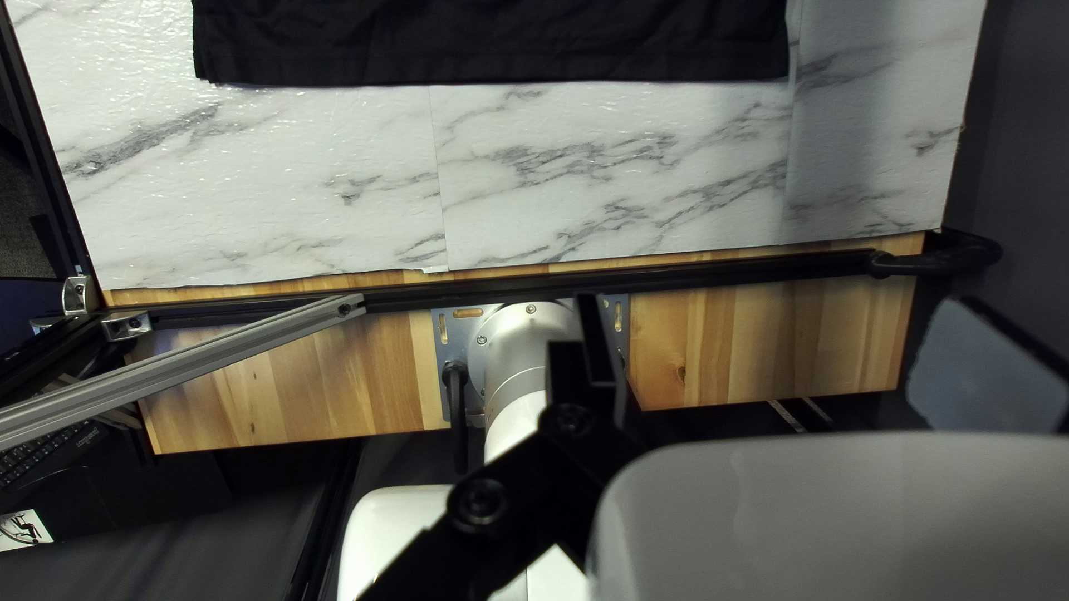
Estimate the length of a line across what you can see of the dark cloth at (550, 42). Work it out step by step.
Physical span ≈ 47.1 cm
Edges: (194, 42), (787, 42)
Span in pixels = 787 - 194 = 593 px
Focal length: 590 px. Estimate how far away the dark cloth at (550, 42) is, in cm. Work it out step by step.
Depth = focal length · physical span / span in pixels = 590 · 47.1 / 593 = 46.9 cm
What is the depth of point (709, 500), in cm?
7.2
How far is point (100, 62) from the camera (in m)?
0.455
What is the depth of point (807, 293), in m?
0.568
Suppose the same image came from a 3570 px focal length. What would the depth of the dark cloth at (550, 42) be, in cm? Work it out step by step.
Depth = focal length · physical span / span in pixels = 3570 · 47.1 / 593 = 283.6 cm
